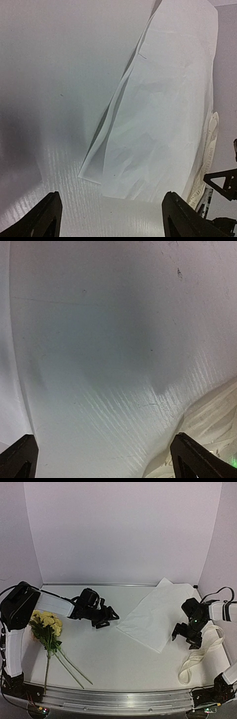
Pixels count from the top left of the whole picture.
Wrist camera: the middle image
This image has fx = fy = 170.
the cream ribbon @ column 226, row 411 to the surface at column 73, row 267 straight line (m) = 0.157
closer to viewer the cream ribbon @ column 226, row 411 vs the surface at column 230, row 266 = surface at column 230, row 266
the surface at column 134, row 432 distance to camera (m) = 0.136
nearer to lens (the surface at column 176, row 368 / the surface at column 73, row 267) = surface at column 73, row 267
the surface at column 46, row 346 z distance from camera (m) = 0.110
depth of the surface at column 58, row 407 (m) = 0.130
